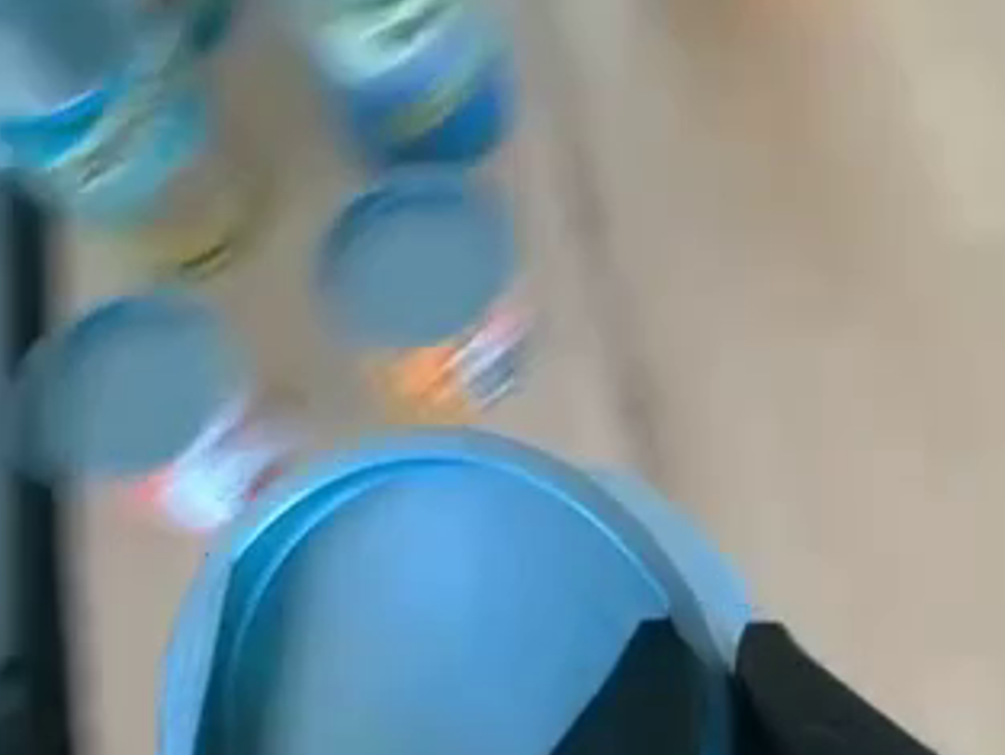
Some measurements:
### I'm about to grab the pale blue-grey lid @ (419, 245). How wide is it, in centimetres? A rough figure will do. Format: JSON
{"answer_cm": 7}

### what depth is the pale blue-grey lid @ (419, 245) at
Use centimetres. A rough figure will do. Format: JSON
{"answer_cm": 34}

